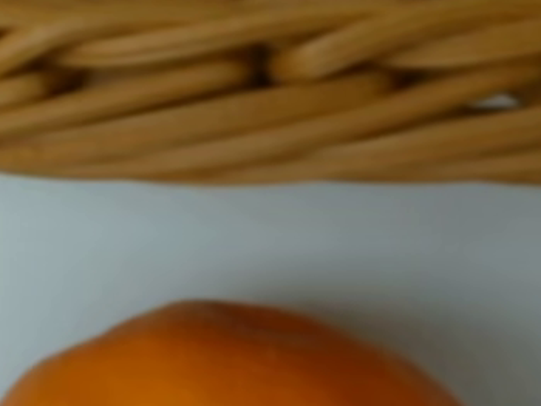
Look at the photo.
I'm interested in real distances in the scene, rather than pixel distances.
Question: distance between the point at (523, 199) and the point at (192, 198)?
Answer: Roughly 54 millimeters.

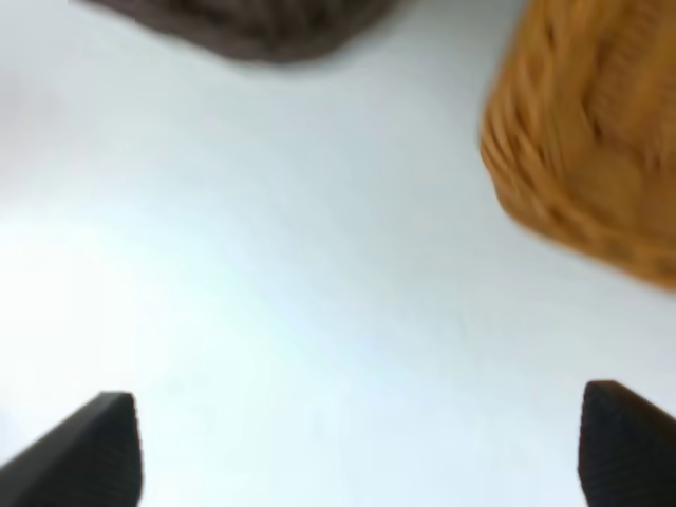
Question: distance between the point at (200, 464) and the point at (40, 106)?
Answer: Roughly 162 millimeters.

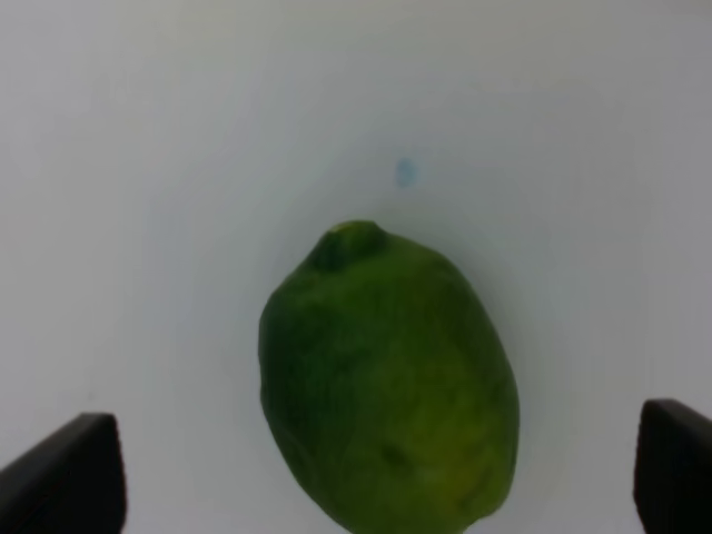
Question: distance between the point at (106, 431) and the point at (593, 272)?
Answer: Roughly 158 millimeters.

